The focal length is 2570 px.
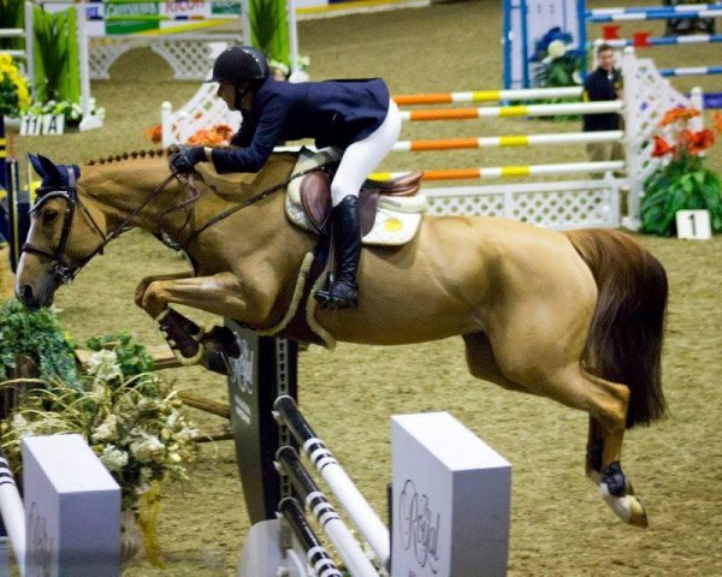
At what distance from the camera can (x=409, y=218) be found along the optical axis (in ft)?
29.5

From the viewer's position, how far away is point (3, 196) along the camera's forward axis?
49.6 ft

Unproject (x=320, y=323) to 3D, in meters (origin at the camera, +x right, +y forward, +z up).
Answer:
(-0.14, 8.98, -0.12)

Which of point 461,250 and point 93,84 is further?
point 93,84

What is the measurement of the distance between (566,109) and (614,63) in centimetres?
125

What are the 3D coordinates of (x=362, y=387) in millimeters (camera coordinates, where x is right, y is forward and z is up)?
(9, 12987, -503)

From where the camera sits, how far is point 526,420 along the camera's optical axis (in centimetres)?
1190

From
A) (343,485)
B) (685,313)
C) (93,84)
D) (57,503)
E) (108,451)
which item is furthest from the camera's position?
(93,84)

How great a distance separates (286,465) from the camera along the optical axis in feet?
26.5

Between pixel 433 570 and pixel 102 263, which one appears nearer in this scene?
pixel 433 570

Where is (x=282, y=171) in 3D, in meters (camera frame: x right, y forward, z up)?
(-0.28, 8.97, 0.41)

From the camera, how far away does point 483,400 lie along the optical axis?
12.5m

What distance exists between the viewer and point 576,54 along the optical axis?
2775 centimetres

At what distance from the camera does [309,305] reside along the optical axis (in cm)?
889

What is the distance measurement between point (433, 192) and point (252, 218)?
10096 mm

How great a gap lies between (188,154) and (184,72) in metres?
22.8

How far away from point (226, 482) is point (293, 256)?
2.04 m

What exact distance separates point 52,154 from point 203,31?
9.78 m

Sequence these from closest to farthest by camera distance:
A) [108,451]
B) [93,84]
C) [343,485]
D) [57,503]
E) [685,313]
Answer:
[57,503]
[343,485]
[108,451]
[685,313]
[93,84]

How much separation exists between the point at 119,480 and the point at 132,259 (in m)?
10.3

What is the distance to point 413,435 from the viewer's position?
174 inches

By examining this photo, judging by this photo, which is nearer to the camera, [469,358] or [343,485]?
[343,485]

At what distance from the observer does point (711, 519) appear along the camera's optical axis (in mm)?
9363
